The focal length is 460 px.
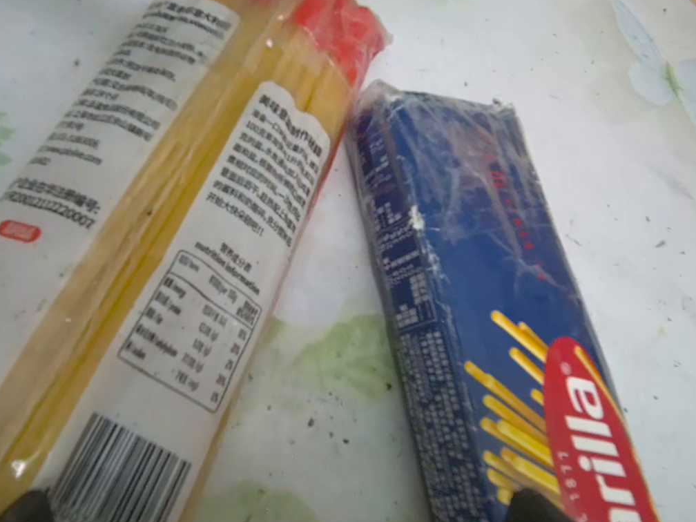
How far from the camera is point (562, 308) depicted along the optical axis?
163 millimetres

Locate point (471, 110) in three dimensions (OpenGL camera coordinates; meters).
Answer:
(0.045, 0.053, -0.184)

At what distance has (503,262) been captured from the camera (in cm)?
16.0

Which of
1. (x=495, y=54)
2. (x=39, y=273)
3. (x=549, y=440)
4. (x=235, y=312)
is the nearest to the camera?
(x=39, y=273)

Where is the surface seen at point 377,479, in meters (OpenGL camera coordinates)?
(0.008, -0.068, -0.160)

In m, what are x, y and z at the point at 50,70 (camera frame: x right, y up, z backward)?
(-0.104, 0.062, -0.146)

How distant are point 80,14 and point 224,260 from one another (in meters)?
0.113

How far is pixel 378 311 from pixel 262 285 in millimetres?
64

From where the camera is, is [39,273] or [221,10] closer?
[39,273]

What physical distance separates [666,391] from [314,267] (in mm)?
186

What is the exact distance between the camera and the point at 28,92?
140 millimetres

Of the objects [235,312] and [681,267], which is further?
[681,267]

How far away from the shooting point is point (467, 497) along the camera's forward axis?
0.142 metres

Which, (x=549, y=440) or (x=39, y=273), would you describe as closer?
(x=39, y=273)

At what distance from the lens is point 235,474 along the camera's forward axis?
5.40 inches

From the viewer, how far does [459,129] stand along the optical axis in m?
0.175

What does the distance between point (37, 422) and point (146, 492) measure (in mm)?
29

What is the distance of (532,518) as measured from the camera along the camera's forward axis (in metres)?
0.092

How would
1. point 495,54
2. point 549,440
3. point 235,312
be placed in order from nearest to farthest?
point 235,312, point 549,440, point 495,54

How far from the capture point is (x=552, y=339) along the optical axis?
156 millimetres

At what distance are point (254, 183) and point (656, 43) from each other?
0.366m

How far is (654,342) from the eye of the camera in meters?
0.255

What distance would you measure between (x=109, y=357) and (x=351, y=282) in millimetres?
96
